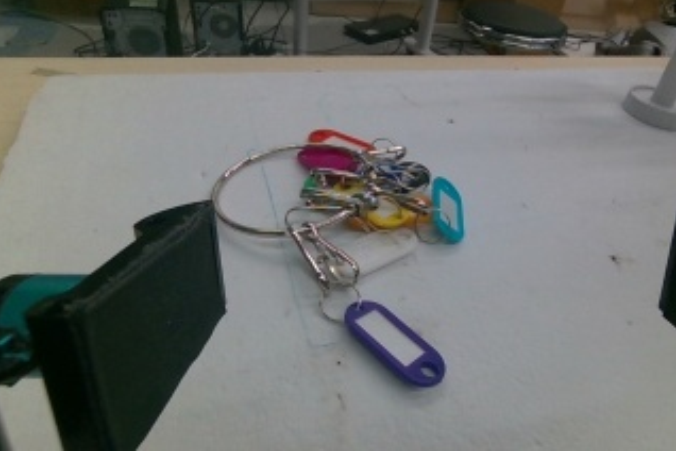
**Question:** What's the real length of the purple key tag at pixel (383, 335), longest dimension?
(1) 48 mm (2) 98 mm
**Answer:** 1

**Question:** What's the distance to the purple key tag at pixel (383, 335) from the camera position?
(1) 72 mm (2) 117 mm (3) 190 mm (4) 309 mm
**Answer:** 3

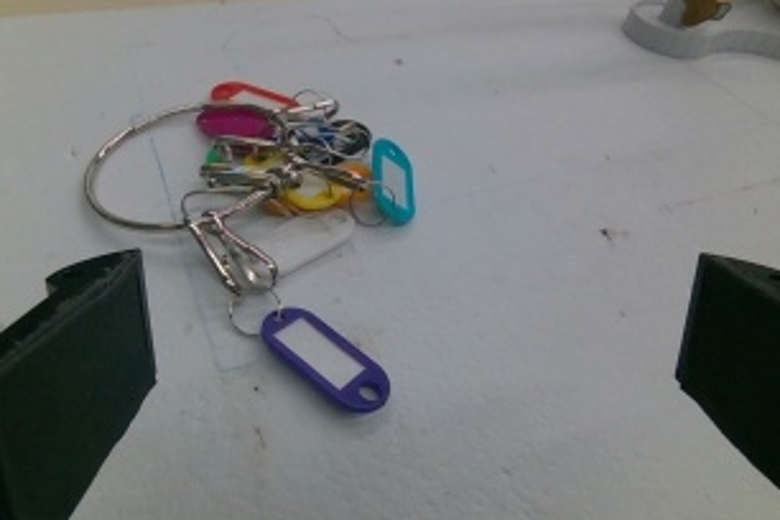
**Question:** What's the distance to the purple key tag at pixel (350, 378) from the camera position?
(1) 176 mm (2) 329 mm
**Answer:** 1

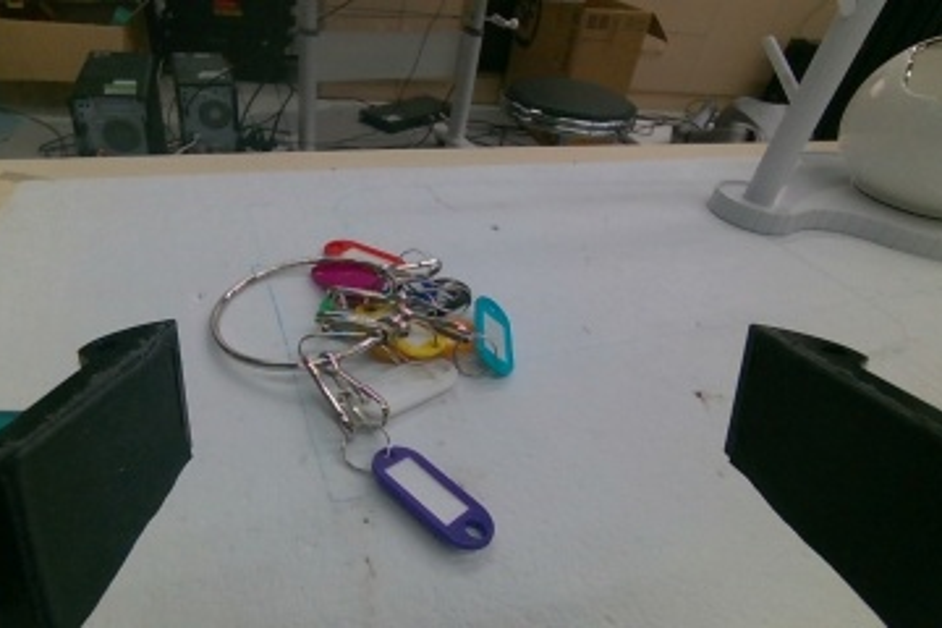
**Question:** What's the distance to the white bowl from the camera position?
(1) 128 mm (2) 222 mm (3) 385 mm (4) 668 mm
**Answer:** 3

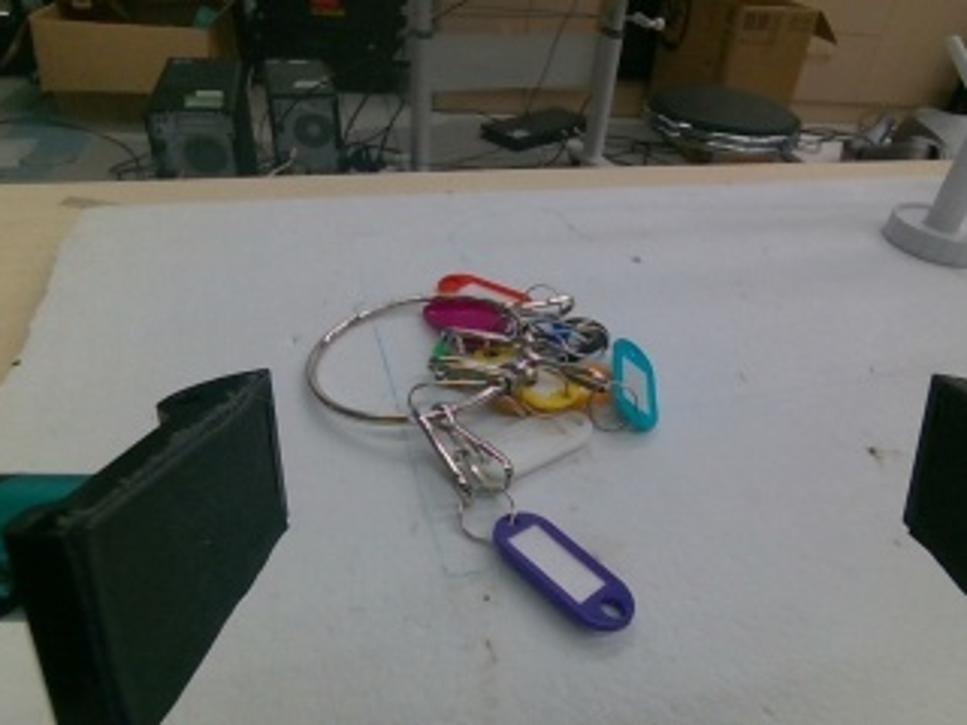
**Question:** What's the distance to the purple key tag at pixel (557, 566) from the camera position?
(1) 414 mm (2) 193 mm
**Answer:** 2

